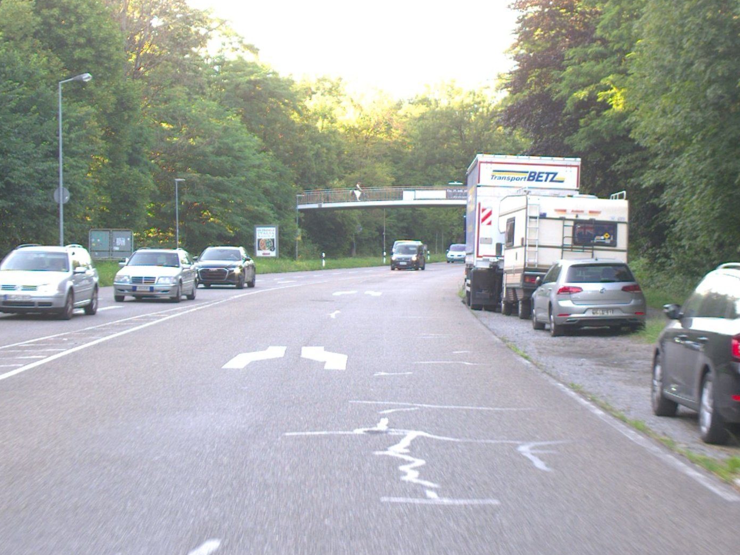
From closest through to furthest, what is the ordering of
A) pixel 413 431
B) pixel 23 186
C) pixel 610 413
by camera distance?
pixel 413 431 → pixel 610 413 → pixel 23 186

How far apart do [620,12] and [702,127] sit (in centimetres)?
1151

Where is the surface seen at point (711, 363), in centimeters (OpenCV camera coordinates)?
(264, 66, 1426)

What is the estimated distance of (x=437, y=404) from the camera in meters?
17.9

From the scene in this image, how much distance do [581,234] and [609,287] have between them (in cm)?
605

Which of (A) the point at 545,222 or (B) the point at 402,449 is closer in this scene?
(B) the point at 402,449

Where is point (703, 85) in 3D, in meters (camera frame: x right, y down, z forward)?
(7.82, -4.47, 43.10)

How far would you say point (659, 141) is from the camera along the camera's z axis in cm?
4904

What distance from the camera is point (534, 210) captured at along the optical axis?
40.7 m

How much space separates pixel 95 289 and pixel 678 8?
48.2ft

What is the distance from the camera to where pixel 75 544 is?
9317mm

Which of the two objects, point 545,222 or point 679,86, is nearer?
point 545,222

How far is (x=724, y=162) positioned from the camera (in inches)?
1622

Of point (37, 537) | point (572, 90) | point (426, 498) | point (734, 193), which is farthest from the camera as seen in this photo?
point (572, 90)

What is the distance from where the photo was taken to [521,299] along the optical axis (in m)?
42.4

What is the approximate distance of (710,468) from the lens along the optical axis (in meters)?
13.3

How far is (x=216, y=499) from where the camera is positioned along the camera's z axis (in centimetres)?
1096

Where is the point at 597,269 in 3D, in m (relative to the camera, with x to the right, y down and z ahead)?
(4.15, -0.15, 33.61)

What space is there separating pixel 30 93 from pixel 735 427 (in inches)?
2342

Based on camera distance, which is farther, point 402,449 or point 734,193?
point 734,193

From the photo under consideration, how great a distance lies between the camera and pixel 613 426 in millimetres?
15993

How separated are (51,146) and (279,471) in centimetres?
6024

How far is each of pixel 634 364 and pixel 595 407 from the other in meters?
8.08
